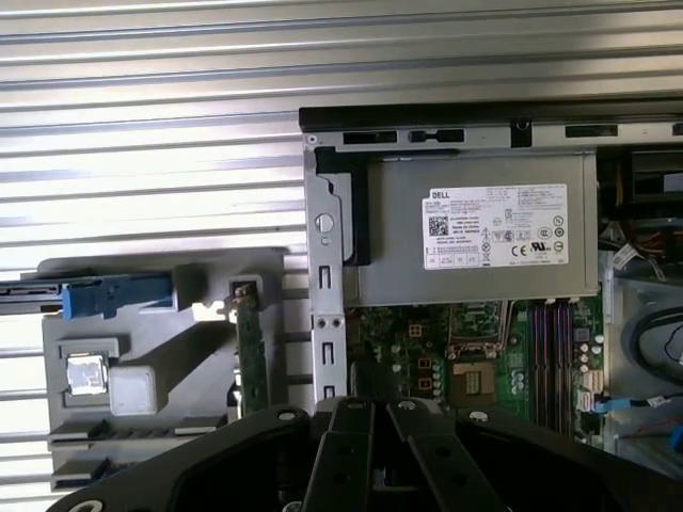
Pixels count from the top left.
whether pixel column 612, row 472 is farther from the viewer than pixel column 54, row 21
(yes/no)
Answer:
No
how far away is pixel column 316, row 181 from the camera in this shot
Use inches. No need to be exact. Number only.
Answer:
8
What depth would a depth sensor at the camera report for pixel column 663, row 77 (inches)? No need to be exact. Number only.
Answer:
15
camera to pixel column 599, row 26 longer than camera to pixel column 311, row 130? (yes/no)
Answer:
Yes
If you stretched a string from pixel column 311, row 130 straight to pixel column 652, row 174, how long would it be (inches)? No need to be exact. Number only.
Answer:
7
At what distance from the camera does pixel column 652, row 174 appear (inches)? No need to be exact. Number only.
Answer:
9
